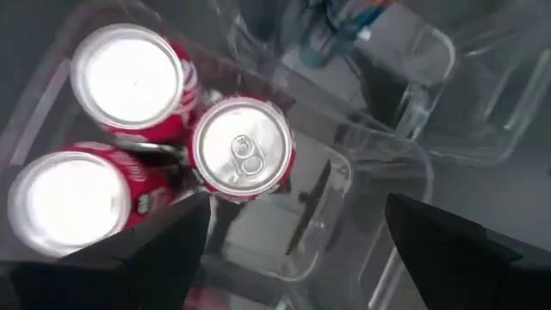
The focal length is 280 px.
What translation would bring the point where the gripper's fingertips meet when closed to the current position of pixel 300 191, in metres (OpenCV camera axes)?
(0.013, 0.015, 0.170)

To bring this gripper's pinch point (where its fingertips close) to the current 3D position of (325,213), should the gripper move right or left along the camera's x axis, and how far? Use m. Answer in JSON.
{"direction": "right", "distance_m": 0.039}

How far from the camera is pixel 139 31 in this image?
140mm

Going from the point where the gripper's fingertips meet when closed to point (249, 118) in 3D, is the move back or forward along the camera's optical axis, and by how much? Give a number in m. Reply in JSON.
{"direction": "forward", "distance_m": 0.039}

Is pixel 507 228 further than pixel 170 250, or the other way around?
pixel 507 228

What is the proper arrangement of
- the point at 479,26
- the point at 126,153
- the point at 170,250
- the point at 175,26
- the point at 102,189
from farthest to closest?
the point at 479,26
the point at 175,26
the point at 126,153
the point at 102,189
the point at 170,250

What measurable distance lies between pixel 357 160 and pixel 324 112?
0.061 m

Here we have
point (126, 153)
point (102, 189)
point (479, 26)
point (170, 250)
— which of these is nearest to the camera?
point (170, 250)

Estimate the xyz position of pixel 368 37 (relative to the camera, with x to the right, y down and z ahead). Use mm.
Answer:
(95, -126, 289)

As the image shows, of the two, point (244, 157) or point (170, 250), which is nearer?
point (170, 250)

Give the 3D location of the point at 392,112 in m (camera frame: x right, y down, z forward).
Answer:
(0.120, -0.048, 0.293)

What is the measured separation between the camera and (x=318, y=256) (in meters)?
0.283

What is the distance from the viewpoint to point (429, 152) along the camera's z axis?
0.983ft

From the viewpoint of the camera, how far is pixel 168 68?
0.142 metres

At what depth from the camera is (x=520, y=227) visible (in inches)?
12.42

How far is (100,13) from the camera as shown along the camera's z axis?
10.02 inches

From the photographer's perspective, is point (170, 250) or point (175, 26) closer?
point (170, 250)

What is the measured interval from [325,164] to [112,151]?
192 millimetres

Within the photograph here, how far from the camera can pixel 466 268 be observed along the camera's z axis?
0.236 feet

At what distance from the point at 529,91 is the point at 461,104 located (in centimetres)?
8.7

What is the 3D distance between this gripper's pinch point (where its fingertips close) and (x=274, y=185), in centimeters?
4.5

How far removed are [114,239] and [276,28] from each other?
258 millimetres

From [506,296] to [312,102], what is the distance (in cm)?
23.6

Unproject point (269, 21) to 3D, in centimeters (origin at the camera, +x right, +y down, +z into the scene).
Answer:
(-0.9, -13.5, 27.5)

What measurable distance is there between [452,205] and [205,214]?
11.78 inches

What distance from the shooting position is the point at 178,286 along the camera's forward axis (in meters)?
0.082

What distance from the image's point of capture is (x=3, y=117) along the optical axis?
9.64 inches
